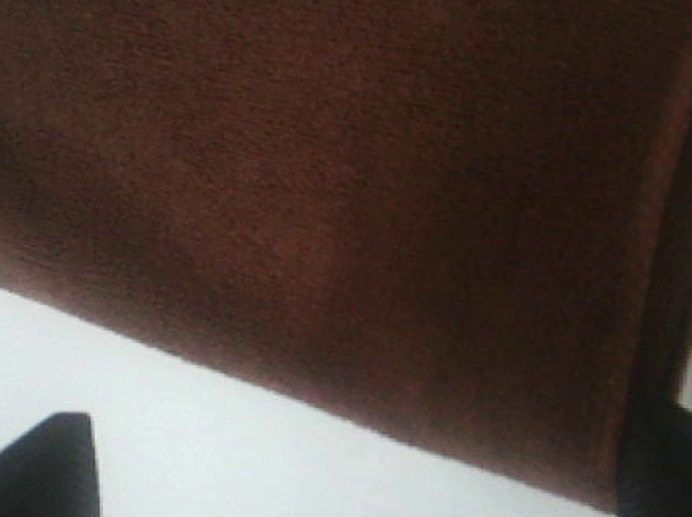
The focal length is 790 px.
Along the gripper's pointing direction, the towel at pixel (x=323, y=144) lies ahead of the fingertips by 39 mm.
